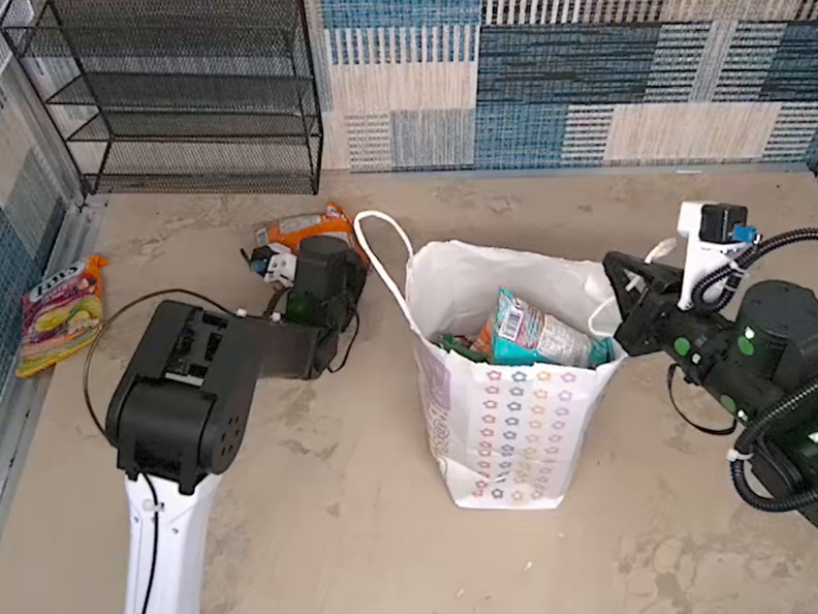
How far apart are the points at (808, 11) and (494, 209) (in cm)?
51.3
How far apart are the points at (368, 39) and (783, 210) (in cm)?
68.3
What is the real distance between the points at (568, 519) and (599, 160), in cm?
61.2
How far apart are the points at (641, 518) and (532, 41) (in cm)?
64.7
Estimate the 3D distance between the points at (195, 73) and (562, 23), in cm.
52.7
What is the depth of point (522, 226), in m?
1.18
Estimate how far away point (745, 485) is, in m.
0.59
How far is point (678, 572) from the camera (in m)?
0.85
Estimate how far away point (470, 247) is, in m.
0.81
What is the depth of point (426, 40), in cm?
110.1
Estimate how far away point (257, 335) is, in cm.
62.7
